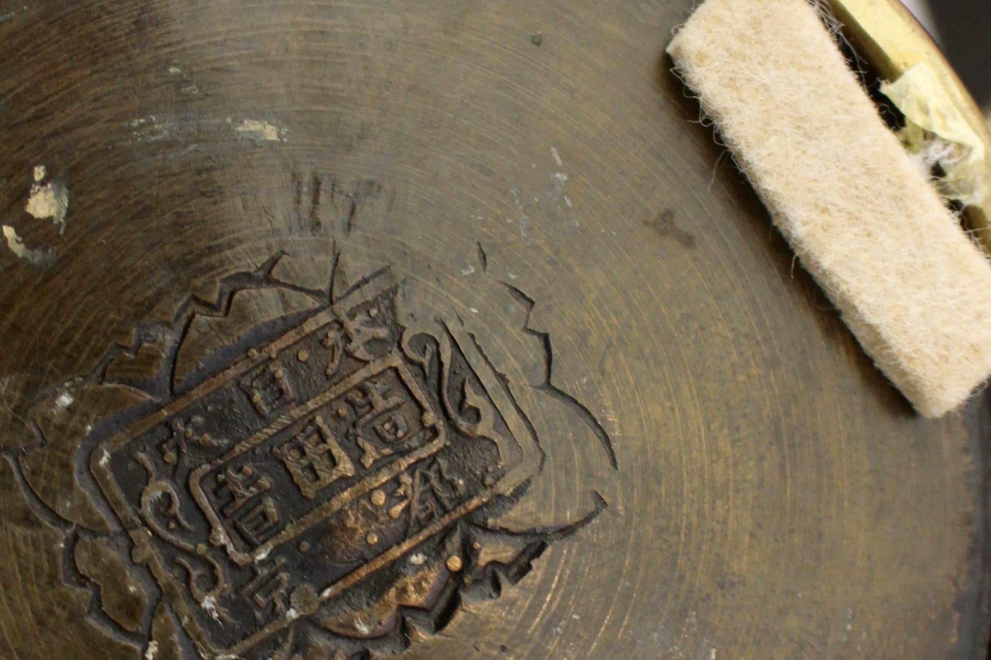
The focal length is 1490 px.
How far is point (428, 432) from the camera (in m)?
0.090
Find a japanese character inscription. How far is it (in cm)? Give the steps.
Position in the image: (299, 486)
Edges: (62, 556), (583, 408)
Span in the image = √((583 - 62)² + (556 - 408)²) = 542 px
Actual span ≈ 3.2 cm
Depth = focal length · actual span / span in the image = 1490 · 3.2 / 542 = 8.8 cm
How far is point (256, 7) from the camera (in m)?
0.088
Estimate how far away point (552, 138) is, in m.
0.090
